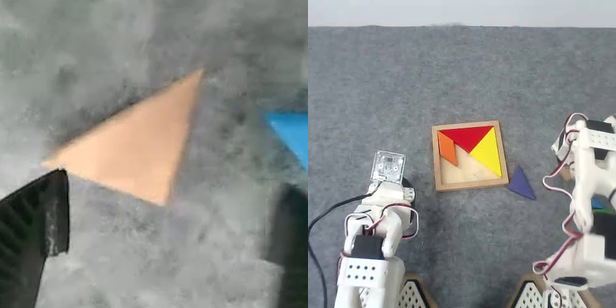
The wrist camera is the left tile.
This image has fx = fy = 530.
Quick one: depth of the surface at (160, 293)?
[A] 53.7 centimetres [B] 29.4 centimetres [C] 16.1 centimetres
[C]
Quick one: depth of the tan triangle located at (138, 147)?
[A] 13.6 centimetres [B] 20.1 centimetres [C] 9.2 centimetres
[A]
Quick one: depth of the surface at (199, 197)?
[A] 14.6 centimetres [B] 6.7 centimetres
[A]
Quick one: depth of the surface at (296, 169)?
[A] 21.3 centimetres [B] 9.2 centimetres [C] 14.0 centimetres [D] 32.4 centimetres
[C]
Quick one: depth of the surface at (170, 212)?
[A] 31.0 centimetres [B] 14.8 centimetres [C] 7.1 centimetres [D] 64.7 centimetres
[B]
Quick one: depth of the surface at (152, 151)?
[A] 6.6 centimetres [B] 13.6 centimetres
[B]
